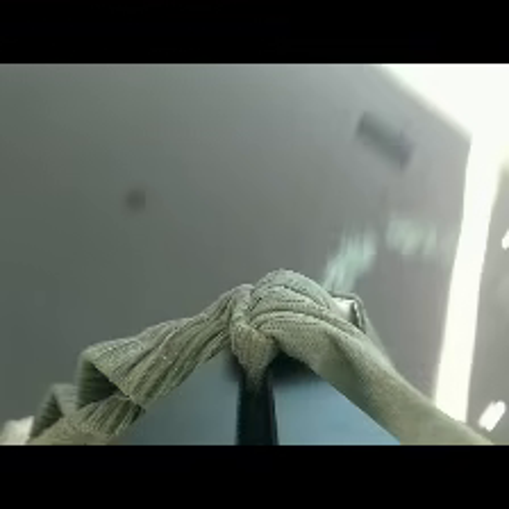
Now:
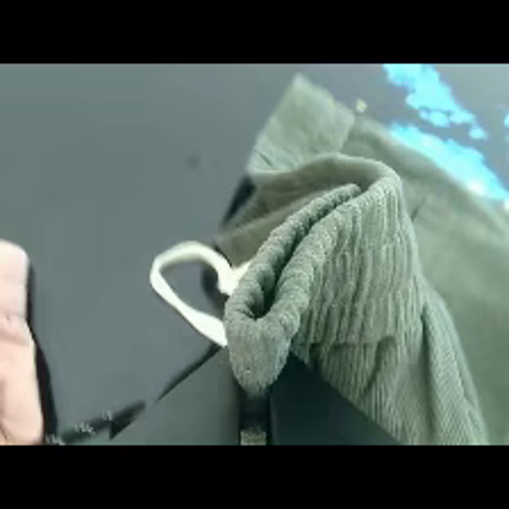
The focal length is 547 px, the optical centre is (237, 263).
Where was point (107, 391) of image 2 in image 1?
out of view
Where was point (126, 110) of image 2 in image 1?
out of view
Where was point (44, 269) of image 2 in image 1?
out of view
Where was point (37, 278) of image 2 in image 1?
out of view
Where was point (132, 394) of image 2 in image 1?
out of view
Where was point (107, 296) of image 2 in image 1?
out of view
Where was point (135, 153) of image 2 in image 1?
out of view
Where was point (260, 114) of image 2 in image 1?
out of view
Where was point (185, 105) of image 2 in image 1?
out of view
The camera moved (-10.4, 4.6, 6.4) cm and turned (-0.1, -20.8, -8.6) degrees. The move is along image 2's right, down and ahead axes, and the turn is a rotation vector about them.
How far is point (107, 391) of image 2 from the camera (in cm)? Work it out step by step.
In image 1: out of view, so can't triangulate
Estimated depth ≈ 31.2 cm
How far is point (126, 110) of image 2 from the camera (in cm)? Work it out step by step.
In image 1: out of view, so can't triangulate
Estimated depth ≈ 38.6 cm
